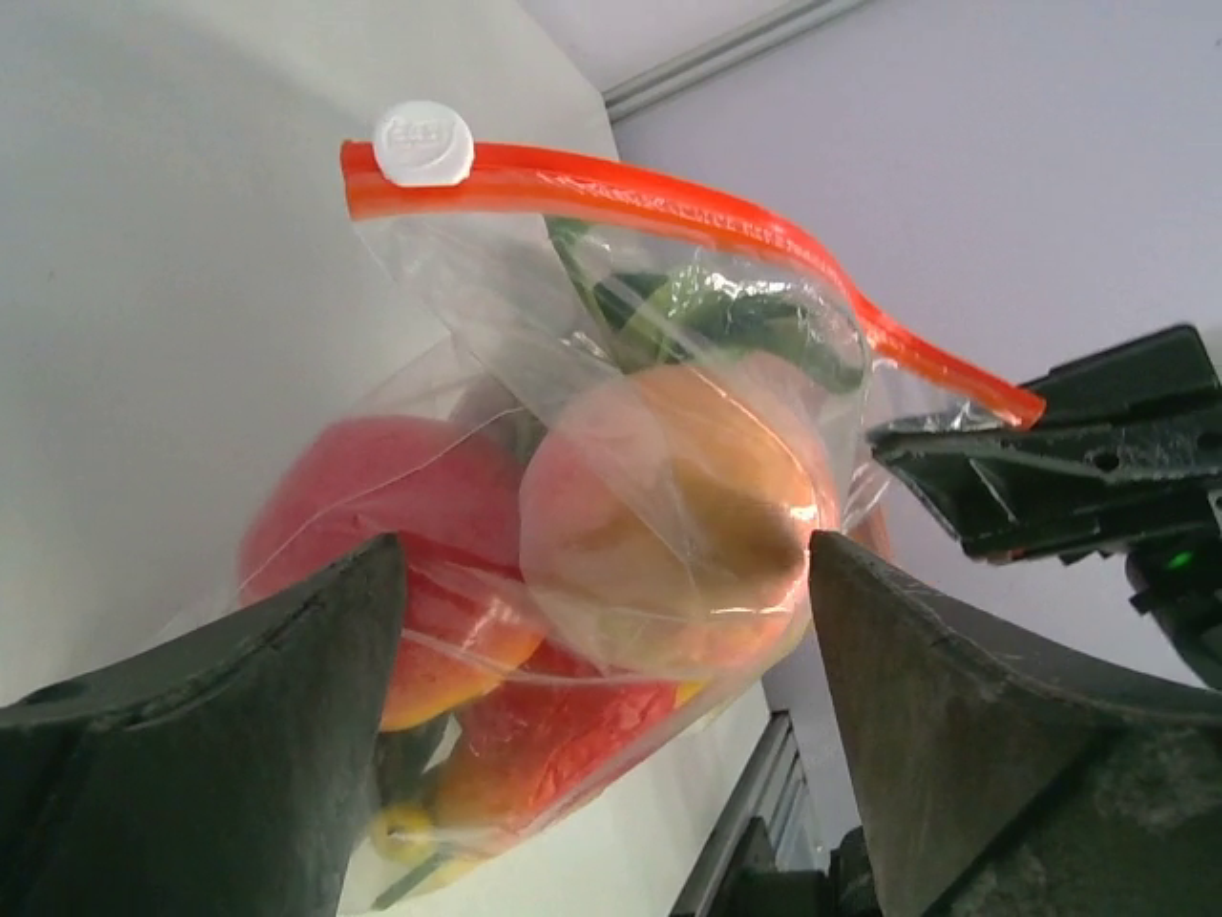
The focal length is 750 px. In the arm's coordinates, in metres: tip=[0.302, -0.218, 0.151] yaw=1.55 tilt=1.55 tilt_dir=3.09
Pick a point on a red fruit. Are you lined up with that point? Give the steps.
Red fruit: pixel (426, 482)
Spot straight below the gripper: (605, 552)
Gap right in the image ≈ -0.019 m
Gap up in the image ≈ 0.016 m
Image right, in the arm's axes = (cos(yaw), sin(yaw)) = (cos(1.55), sin(1.55)) = (0.021, 1.000)
Image up, in the arm's axes = (-sin(yaw), cos(yaw)) = (-1.000, 0.021)
Move = gap right * image right + gap up * image up = -0.019 * (0.021, 1.000) + 0.016 * (-1.000, 0.021) = (-0.016, -0.019) m
Goal = tip + move = (0.302, -0.218) + (-0.016, -0.019) = (0.286, -0.237) m
Length of the move = sqrt((-0.016)^2 + (-0.019)^2) = 0.025 m
Lined up (within 0.02 m)? 0.025 >= 0.02, so no
